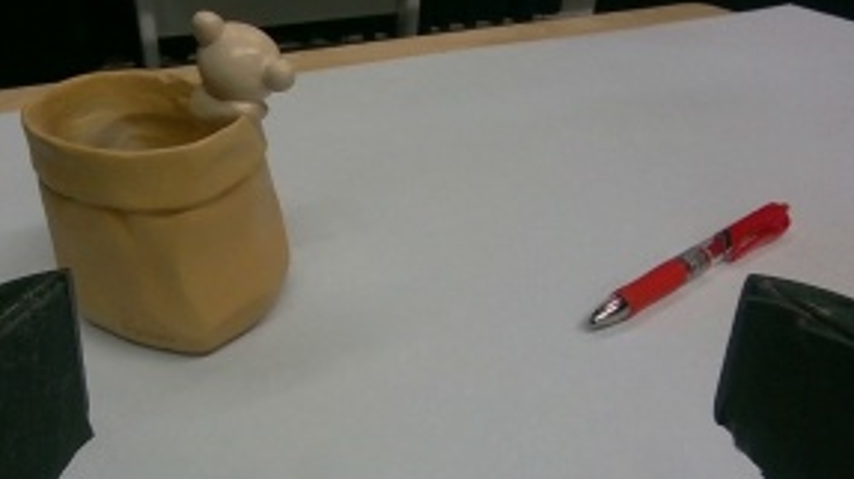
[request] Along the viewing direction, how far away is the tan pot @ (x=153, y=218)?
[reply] 19.6 centimetres, roughly.
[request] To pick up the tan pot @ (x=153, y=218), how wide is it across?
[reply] About 7.5 centimetres, judging by the image.
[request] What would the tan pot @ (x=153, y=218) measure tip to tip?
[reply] 10.8 centimetres end to end.
